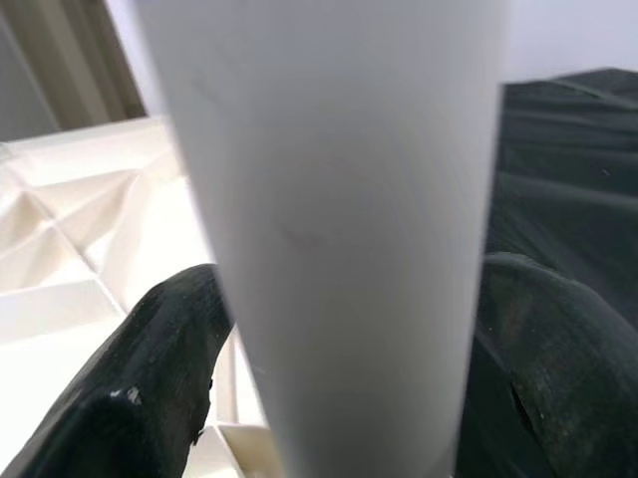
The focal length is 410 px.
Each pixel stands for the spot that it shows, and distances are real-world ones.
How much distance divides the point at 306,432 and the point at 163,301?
3.4 cm

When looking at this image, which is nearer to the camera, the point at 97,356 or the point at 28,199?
the point at 97,356

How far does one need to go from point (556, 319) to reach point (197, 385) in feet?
0.205

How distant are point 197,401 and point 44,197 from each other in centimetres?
28.0

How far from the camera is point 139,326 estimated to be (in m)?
0.063

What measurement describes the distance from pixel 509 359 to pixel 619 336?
19 mm

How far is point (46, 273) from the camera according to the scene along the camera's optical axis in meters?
0.246

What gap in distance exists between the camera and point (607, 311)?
0.214ft

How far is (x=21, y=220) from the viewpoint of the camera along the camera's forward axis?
26.7 centimetres

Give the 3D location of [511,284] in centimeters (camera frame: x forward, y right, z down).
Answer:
(7.5, 3.6, 1.0)

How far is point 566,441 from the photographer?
0.061 m

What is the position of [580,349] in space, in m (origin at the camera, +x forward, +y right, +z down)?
(0.065, 0.042, 0.019)

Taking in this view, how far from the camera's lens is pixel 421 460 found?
7.1 centimetres

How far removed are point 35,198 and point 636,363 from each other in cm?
33.4

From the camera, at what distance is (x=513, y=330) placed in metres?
0.075

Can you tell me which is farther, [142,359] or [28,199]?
[28,199]

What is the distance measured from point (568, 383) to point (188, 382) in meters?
0.061

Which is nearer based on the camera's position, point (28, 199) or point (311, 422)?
point (311, 422)

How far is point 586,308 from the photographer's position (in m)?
0.065

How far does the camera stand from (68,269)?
25.1 cm

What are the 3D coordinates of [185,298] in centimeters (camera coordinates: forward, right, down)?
(6.9, -2.3, 1.1)
